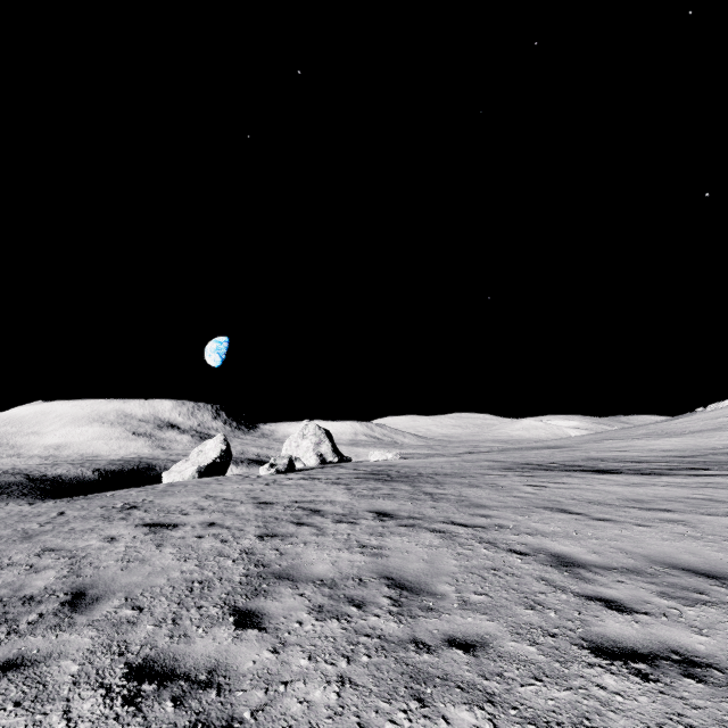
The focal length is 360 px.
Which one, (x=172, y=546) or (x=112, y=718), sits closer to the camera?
(x=112, y=718)

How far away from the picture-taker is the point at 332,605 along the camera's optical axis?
4277mm

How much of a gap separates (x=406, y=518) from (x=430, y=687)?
5.36 m

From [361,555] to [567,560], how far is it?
3134 millimetres

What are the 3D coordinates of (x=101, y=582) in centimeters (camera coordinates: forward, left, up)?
(518, 373, -311)

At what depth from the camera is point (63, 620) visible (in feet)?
13.5

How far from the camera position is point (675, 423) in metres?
37.6

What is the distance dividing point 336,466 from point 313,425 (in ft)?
54.5

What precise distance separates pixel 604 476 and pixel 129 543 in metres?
15.2

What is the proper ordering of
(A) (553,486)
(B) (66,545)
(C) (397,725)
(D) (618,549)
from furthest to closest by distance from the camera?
1. (A) (553,486)
2. (B) (66,545)
3. (D) (618,549)
4. (C) (397,725)

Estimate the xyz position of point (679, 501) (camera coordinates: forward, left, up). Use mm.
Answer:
(9156, -7940, -3448)

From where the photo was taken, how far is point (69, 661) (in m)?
3.34

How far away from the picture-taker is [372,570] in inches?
208

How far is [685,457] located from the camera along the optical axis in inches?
741

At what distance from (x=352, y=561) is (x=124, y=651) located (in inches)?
120

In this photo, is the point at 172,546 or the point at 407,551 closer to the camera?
the point at 407,551

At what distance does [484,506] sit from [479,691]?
6814mm

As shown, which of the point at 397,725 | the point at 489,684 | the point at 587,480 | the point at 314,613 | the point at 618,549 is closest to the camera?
the point at 397,725

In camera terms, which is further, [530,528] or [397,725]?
[530,528]

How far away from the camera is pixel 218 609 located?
14.0 ft

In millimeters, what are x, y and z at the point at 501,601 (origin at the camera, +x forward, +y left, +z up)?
(4266, -1606, -2779)

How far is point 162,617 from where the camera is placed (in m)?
4.11

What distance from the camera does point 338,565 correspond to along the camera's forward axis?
216 inches
